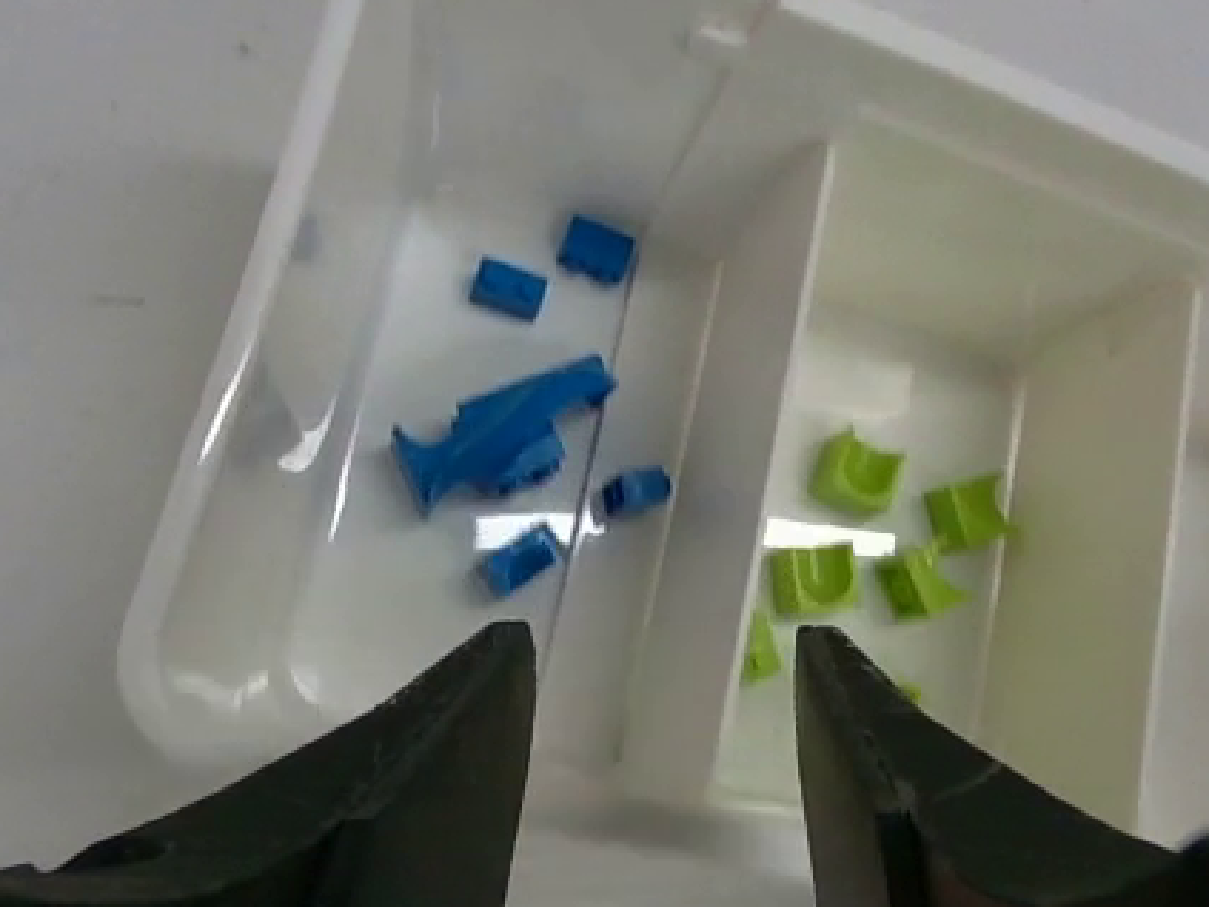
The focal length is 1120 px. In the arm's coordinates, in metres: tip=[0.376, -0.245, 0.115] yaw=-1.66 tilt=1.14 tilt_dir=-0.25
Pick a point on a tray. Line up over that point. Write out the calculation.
Tray: pixel (520, 84)
Going straight down, the gripper lands at: (544, 699)
Offset right in the picture ≈ -0.018 m
Offset up in the picture ≈ 0.113 m
Picture right, in the arm's axes = (cos(yaw), sin(yaw)) = (cos(-1.66), sin(-1.66)) = (-0.089, -0.996)
Picture up, in the arm's axes = (-sin(yaw), cos(yaw)) = (0.996, -0.089)
Move = offset right × picture right + offset up × picture up = -0.018 × (-0.089, -0.996) + 0.113 × (0.996, -0.089) = (0.114, 0.008) m
Goal = tip + move = (0.376, -0.245) + (0.114, 0.008) = (0.490, -0.237) m
Length of the move = √(0.114² + 0.008²) = 0.114 m
Lined up before the move (within 0.02 m)? 0.114 ≥ 0.02, so no
